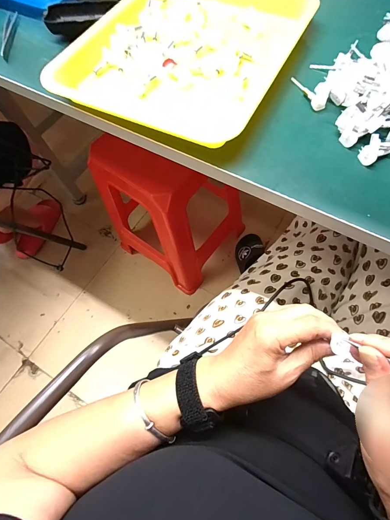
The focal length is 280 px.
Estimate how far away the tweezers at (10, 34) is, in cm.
42.1
